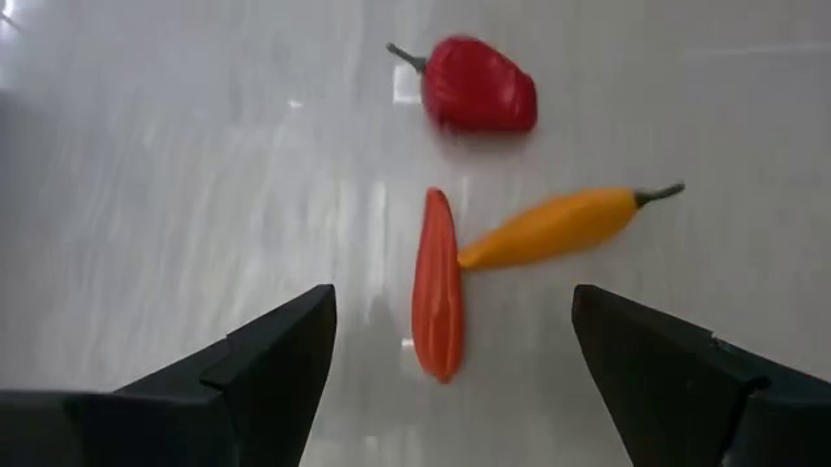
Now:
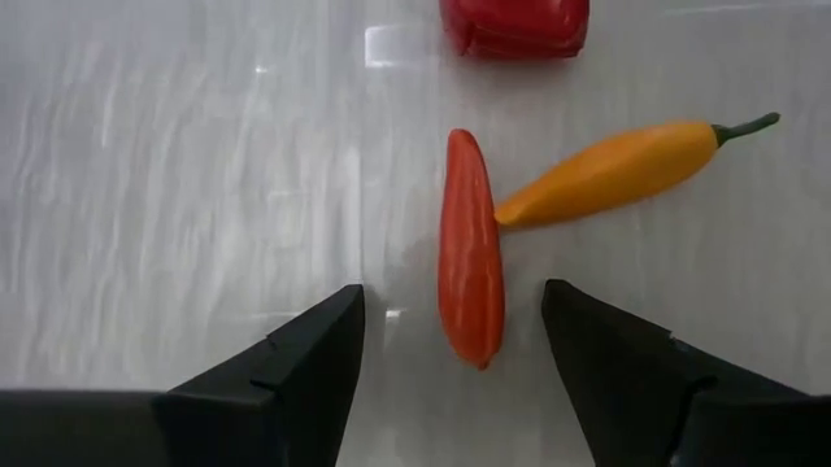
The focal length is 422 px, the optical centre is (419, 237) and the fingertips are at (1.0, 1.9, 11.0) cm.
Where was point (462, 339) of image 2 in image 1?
[430, 358]
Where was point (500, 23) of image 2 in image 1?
[465, 111]
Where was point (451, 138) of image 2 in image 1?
[427, 194]
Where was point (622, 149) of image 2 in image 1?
[559, 210]
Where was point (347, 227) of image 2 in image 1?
[344, 265]
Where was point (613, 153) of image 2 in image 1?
[552, 213]
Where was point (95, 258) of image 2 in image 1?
[146, 284]
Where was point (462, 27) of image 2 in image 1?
[438, 112]
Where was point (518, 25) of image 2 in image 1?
[480, 112]
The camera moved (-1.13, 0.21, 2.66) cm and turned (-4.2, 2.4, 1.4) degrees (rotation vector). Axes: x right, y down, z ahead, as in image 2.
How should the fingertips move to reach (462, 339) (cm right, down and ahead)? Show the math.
Same point in image 1: (430, 358)
Lens distortion: small
With the camera's turn undone = (430, 358) rotated by (4.2, -2.4, -1.4) degrees = (415, 325)
Disparity in x = 415 - 462 = -47 px
Pixels from centre = 415 - 419 = -4 px
Depth = (focal length * move right - pixels from centre * move ahead) / disparity = (422 * (-1.13) - (-4) * 2.66) / (-47) = (-476.86 - (-10.64)) / (-47) = -466.22 / (-47) = 9.9 cm
Right of the camera = (x - centre x) * depth / focal length = (462 - 419) * 9.9 / 422 = 1.0 cm
Down from the camera = (y - centre y) * depth / focal length = (339 - 237) * 9.9 / 422 = 2.4 cm
Offset = (right, down, depth) - fingertips = (1.0, 2.4, 9.9) - (1.0, 1.9, 11.0) = (0.0, 0.5, -1.1) cm
Would closing now pinch that exact spot? yes
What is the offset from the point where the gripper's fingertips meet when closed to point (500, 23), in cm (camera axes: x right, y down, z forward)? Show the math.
Same point in image 1: (465, 111)
Lens distortion: small
With the camera's turn undone = (465, 111) rotated by (4.2, -2.4, -1.4) degrees = (445, 76)
Disparity in x = 445 - 500 = -55 px
Pixels from centre = 445 - 419 = 26 px
Depth = (focal length * move right - pixels from centre * move ahead) / disparity = (422 * (-1.13) - 26 * 2.66) / (-55) = (-476.86 - 69.16) / (-55) = -546.02 / (-55) = 9.9 cm
Right of the camera = (x - centre x) * depth / focal length = (500 - 419) * 9.9 / 422 = 1.9 cm
Down from the camera = (y - centre y) * depth / focal length = (23 - 237) * 9.9 / 422 = -5.0 cm
Offset = (right, down, depth) - fingertips = (1.9, -5.0, 9.9) - (1.0, 1.9, 11.0) = (0.9, -6.9, -1.1) cm
Would closing now pinch that exact spot? no
